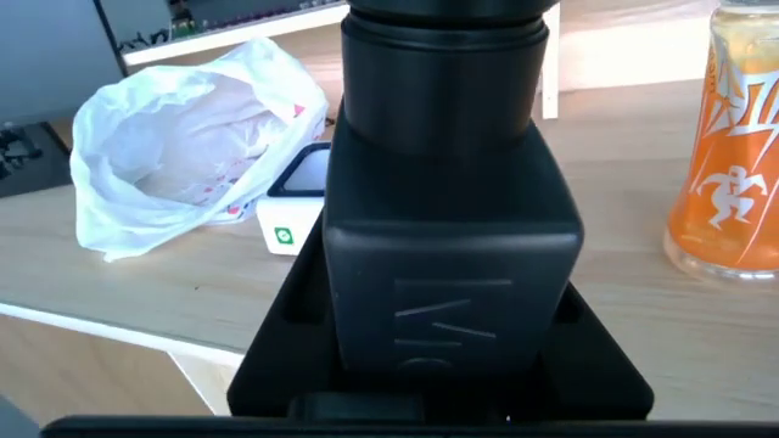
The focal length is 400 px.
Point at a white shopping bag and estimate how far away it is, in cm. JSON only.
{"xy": [181, 146], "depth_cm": 63.6}
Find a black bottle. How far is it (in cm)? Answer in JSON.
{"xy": [444, 231], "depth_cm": 5.5}
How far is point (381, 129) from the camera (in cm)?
6.5
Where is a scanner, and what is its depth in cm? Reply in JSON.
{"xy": [298, 201], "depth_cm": 33.9}
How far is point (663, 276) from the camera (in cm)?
26.2
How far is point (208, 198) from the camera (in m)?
0.529
